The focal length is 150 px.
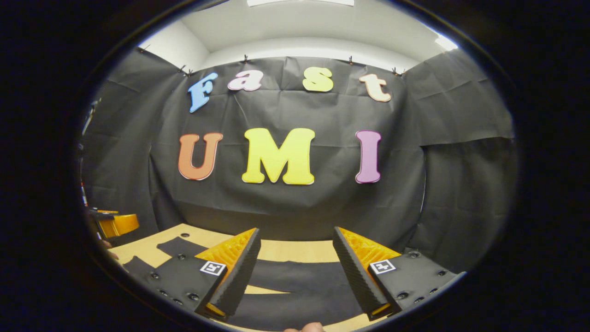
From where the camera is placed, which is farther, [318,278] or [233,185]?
[233,185]

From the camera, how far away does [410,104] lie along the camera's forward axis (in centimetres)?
71.9

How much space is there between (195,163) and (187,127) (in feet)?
0.81

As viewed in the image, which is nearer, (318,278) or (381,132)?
(318,278)

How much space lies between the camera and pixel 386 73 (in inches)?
29.54

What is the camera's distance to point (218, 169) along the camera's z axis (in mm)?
699

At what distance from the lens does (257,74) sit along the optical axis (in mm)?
724

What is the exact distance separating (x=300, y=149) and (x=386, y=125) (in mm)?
552

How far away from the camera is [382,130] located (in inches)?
28.50

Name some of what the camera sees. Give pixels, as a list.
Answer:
- white ceiling (295, 27)

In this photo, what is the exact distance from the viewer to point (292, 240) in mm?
721

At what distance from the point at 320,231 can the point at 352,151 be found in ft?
1.67

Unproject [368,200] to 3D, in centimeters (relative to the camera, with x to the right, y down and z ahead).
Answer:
(40.4, 19.1, 73.1)

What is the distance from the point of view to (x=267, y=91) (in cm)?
72.4

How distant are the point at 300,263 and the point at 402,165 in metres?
0.82

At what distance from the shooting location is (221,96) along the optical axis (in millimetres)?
700

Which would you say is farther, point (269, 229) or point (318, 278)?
point (269, 229)

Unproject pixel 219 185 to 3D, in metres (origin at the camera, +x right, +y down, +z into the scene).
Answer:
(-0.401, 0.090, 0.694)
